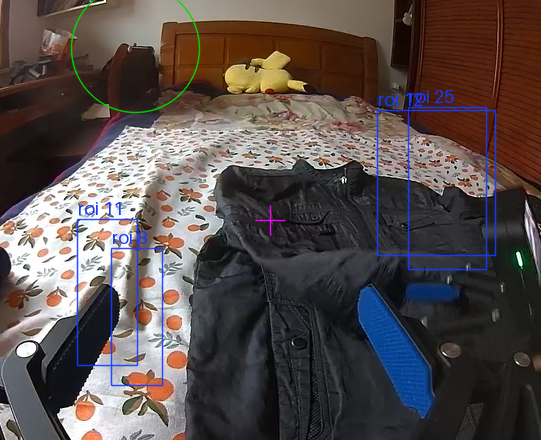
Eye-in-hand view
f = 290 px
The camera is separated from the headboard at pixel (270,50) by 1.67 m.
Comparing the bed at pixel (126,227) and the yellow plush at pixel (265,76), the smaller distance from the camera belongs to the bed.
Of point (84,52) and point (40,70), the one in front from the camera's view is point (40,70).
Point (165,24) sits 1.53 m from the camera.
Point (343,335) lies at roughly 0.29 m from the camera.
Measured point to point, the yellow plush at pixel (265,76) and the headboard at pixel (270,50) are 0.28 m apart.
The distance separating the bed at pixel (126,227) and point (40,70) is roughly 1.54 m.
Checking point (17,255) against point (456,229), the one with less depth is point (17,255).
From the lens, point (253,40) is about 1.64 m away.
